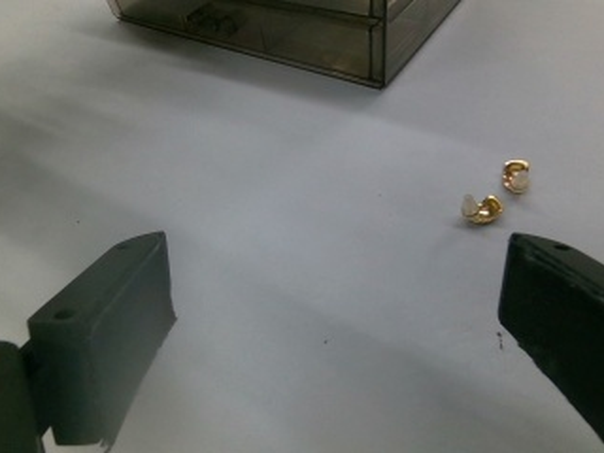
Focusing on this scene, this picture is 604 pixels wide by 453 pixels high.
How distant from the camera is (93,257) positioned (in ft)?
0.575

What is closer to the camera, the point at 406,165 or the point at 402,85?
the point at 406,165

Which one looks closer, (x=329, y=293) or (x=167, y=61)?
(x=329, y=293)

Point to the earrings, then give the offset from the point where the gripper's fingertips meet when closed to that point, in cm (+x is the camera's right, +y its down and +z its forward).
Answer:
(486, 214), offset (6.2, -1.1, 4.4)

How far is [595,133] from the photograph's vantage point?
178 mm

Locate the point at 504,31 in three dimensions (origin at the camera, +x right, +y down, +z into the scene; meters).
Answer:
(0.114, -0.110, 0.231)

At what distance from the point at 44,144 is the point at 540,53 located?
0.909 ft

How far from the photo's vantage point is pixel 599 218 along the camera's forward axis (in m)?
0.153

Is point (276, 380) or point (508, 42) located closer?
point (276, 380)

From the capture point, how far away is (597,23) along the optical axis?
0.223 m

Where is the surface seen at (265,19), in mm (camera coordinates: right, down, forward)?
(-20, -114, 225)

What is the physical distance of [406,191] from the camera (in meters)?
0.173

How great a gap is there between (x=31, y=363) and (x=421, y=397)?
105 mm

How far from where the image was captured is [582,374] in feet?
0.246

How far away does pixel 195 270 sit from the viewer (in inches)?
6.49

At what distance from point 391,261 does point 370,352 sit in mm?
36

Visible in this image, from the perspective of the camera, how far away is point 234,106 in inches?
8.93

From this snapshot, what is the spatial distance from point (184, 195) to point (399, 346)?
0.384ft
